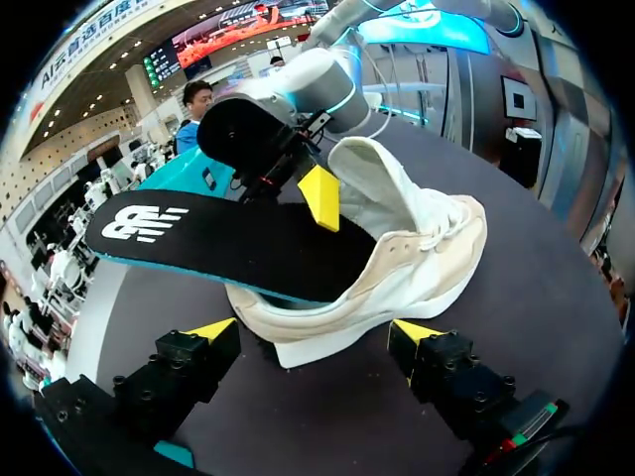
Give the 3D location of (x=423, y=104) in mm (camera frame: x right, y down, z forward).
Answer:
(1554, -1997, 2245)

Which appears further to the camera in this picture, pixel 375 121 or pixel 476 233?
pixel 375 121

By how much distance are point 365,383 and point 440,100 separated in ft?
10.166

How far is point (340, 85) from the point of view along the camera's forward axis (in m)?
0.232

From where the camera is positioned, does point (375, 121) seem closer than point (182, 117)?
Yes

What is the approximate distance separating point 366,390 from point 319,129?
0.780 ft

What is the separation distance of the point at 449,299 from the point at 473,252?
0.051 m

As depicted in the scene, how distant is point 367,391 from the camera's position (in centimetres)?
14.7

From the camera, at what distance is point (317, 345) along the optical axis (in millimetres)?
166

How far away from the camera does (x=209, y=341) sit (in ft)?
0.232

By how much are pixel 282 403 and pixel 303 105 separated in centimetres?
35.6

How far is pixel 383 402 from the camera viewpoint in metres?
0.136

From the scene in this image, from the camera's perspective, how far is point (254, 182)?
0.634ft

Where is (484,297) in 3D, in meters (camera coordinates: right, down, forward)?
(0.186, 0.059, 0.169)

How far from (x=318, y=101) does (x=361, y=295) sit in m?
0.255

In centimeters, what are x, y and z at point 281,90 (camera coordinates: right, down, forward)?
(-4.7, -20.9, 23.0)

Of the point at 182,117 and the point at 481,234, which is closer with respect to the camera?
the point at 481,234

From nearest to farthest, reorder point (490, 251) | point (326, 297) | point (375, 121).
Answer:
point (326, 297), point (490, 251), point (375, 121)

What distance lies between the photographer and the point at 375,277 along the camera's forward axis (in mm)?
132

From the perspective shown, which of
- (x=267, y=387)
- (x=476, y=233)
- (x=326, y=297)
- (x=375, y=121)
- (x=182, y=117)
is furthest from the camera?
(x=182, y=117)

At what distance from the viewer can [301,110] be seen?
255 millimetres

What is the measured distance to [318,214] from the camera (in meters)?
0.127
